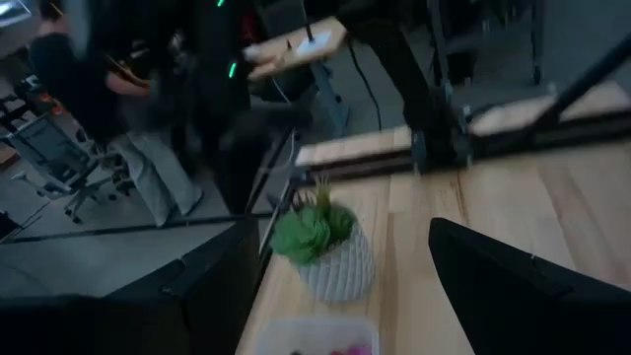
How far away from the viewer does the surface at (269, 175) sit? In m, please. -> about 2.698 m
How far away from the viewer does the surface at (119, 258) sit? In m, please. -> about 2.609 m
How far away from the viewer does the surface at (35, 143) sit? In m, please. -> about 3.233 m
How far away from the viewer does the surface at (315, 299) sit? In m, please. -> about 0.575 m
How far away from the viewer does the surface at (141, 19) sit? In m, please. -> about 0.229 m
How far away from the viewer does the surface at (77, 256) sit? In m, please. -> about 2.894 m
